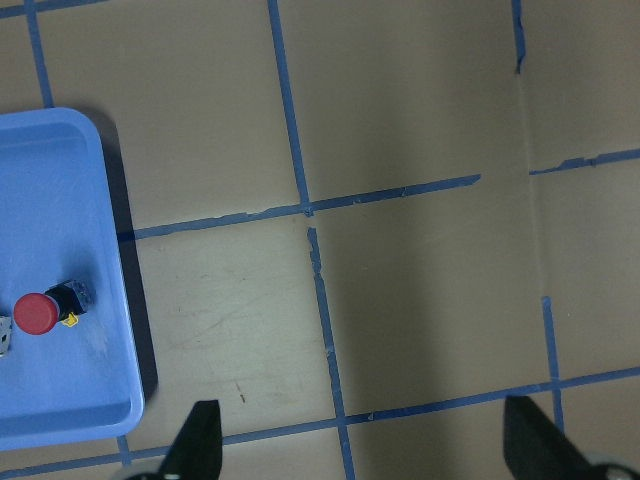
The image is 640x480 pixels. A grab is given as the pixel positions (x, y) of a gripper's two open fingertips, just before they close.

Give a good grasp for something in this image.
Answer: [[38, 278], [67, 333]]

